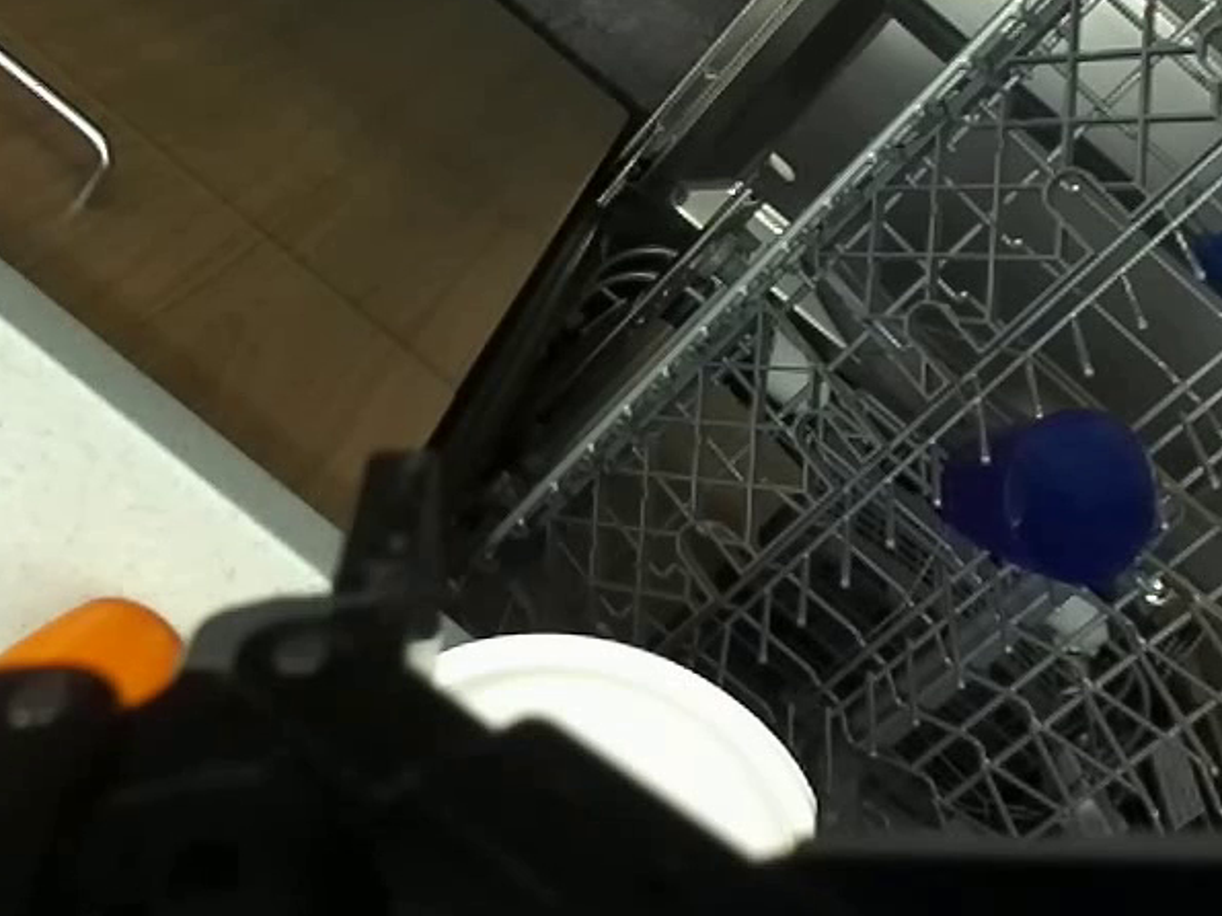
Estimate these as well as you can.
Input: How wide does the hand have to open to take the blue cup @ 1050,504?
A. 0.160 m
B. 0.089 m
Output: B
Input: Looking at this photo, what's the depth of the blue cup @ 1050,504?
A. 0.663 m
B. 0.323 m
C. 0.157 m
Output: A
